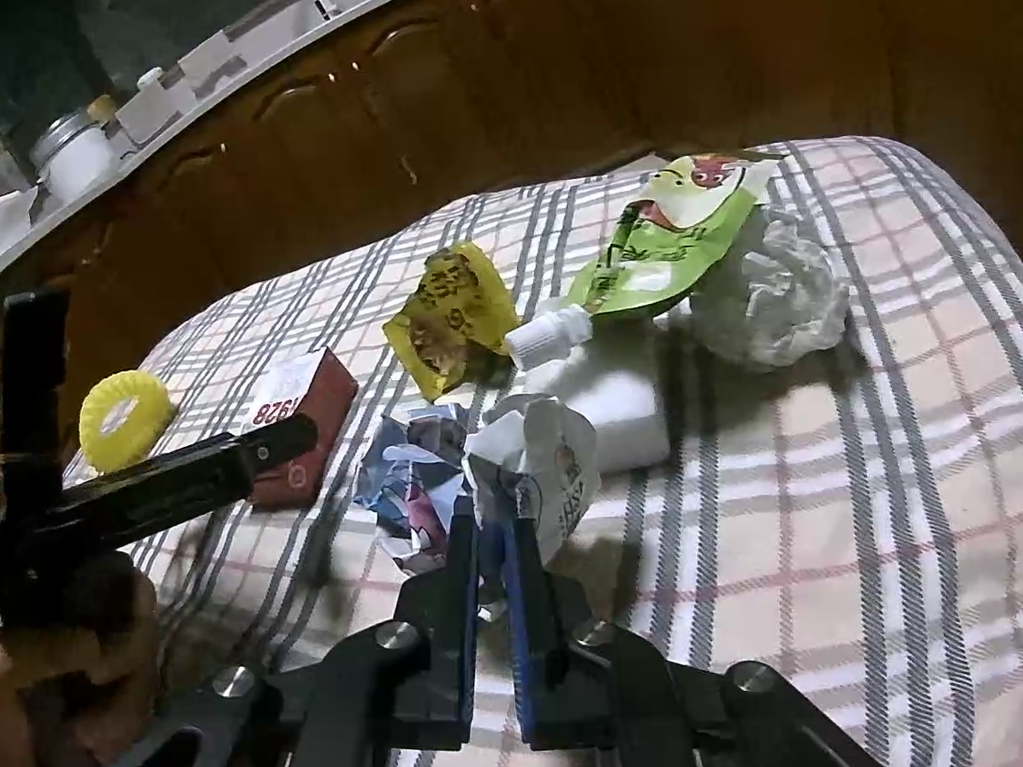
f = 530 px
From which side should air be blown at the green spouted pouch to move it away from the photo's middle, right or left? Left.
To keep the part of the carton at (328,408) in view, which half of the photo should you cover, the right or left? Right.
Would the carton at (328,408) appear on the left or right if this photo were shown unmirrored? Left.
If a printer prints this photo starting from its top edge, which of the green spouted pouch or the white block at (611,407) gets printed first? The green spouted pouch.
